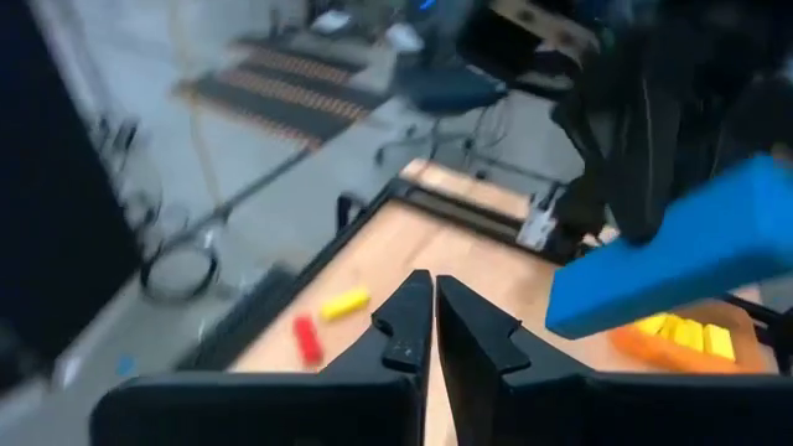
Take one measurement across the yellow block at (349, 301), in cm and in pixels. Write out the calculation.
Physical size ≈ 8.2 cm
Edge pixels: (321, 314), (369, 293)
Size in pixels = √((369 - 321)² + (314 - 293)²) = 52 px
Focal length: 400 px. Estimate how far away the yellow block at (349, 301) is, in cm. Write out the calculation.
Distance = focal length · physical size / size in pixels = 400 · 8.2 / 52 = 63.1 cm
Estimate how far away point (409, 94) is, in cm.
211.5
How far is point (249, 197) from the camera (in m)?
2.16
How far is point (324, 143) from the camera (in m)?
2.65
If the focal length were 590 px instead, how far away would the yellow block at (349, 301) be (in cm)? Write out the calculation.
Distance = focal length · physical size / size in pixels = 590 · 8.2 / 52 = 93.0 cm
